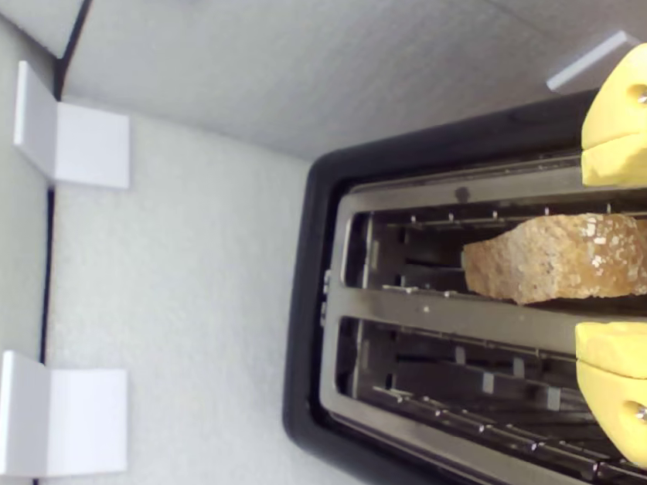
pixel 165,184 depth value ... 52 centimetres
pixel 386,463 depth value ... 36 centimetres
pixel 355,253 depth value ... 41 centimetres
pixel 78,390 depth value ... 41 centimetres
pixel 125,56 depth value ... 47 centimetres
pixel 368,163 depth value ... 41 centimetres
